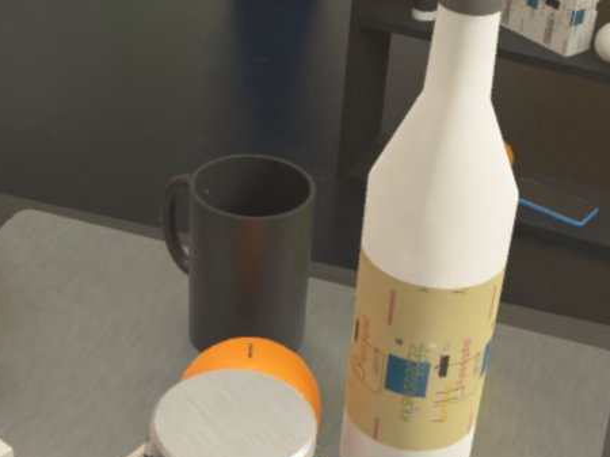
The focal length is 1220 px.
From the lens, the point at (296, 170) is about 76.9 cm away.
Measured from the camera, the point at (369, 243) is 61.8 cm away.
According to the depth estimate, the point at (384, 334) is 63.0 cm from the camera.
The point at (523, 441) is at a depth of 73.4 cm.
